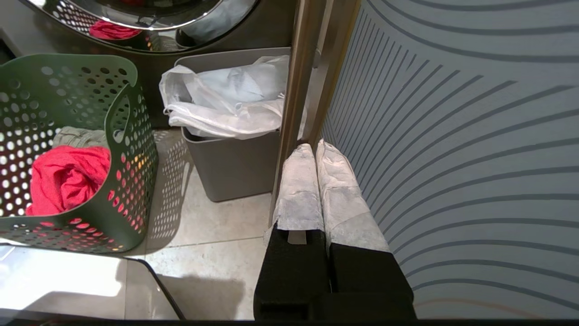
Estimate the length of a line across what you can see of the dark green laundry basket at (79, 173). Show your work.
Physical size ≈ 41.8 cm
Edges: (79, 55), (79, 251)
Size in the image = 251 - 55 = 196 px
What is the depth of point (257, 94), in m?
0.60
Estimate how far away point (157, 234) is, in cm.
73.0
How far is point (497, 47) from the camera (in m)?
0.17
